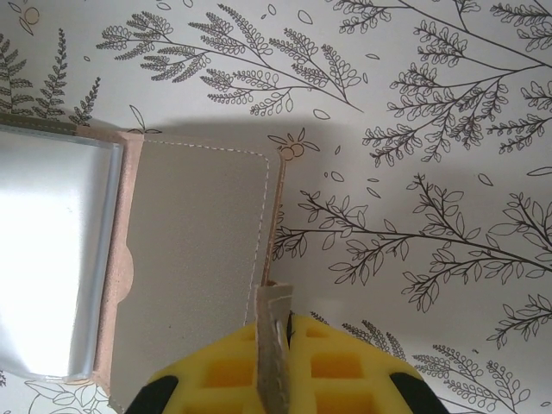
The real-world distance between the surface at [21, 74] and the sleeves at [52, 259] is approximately 8 centimetres.
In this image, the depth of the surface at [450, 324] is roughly 12 centimetres.
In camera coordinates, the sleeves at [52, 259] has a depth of 13 centimetres.
